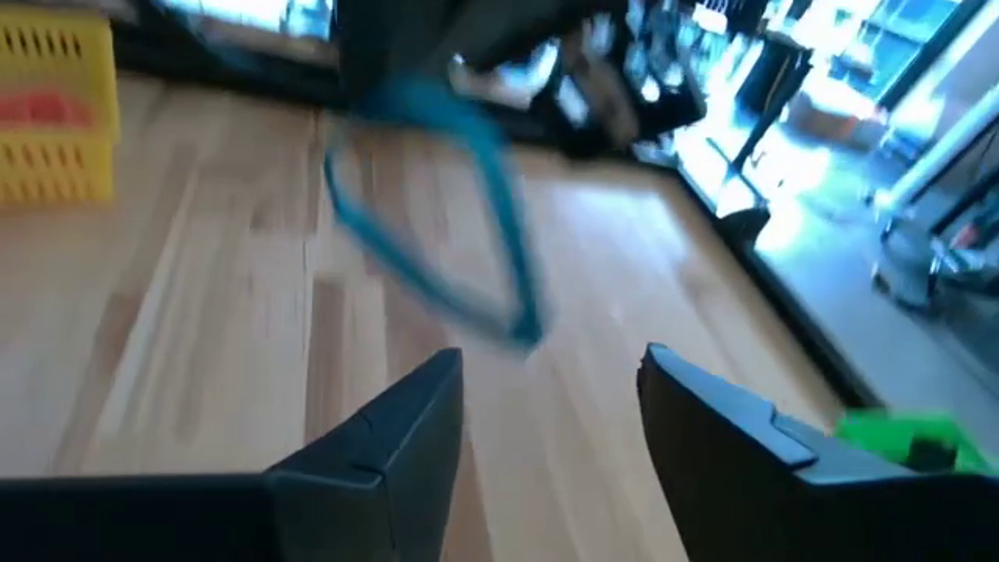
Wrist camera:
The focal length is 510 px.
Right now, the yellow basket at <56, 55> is 0.446 meters from the gripper tips.
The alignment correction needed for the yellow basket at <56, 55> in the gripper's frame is 0.329 meters left and 0.080 meters up.
